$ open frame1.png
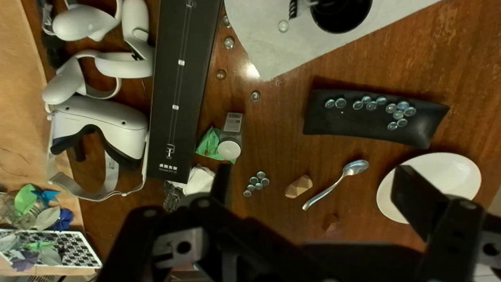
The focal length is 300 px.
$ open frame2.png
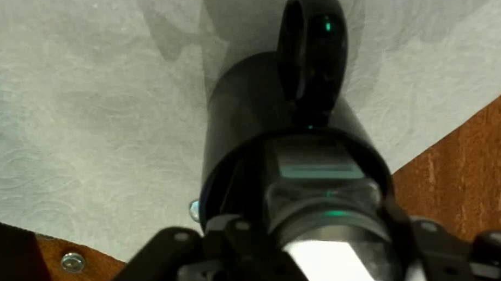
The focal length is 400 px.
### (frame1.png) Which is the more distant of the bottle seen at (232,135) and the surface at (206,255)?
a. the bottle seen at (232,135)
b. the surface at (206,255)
a.

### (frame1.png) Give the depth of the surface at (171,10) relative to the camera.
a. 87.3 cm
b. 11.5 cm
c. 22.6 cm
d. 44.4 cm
d.

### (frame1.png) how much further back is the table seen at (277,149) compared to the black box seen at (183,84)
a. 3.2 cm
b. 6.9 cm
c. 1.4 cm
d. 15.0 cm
d.

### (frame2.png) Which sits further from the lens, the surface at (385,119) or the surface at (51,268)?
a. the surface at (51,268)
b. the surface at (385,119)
a.

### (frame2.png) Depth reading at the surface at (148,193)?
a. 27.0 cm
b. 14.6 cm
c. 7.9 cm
a.

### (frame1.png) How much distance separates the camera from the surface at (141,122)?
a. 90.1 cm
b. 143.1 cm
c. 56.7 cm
c.

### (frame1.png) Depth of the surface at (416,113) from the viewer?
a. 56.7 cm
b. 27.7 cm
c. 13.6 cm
a.

